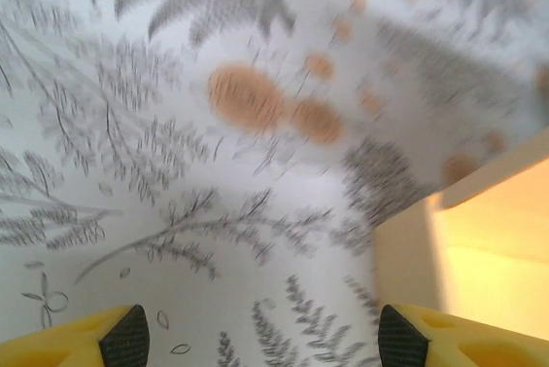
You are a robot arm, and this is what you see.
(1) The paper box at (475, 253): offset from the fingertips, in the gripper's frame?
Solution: Right 11.9 cm / down 5.4 cm / forward 10.2 cm.
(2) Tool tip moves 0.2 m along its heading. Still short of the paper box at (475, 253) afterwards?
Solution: No.
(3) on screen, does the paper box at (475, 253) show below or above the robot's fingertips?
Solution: Above.
